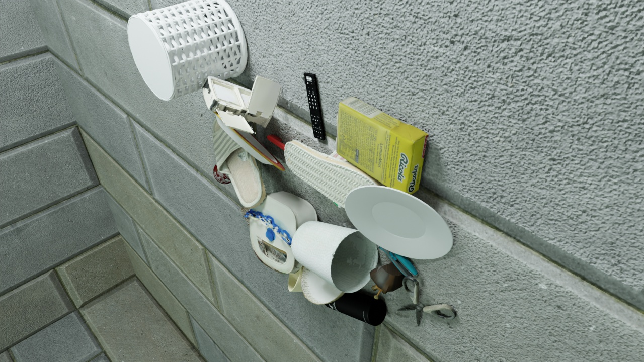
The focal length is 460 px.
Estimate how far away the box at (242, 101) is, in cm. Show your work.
Edges: (202, 90), (280, 90)
Physical size ~ 16.2 cm
Size in pixels = 280 - 202 = 78 px
Depth = focal length * physical size / size in pixels = 460 * 16.2 / 78 = 95.5 cm
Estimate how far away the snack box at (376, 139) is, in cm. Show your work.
Edges: (337, 125), (423, 167)
Physical size ~ 16.8 cm
Size in pixels = sqrt((423 - 337)**2 + (167 - 125)**2) = 96 px
Depth = focal length * physical size / size in pixels = 460 * 16.8 / 96 = 80.5 cm
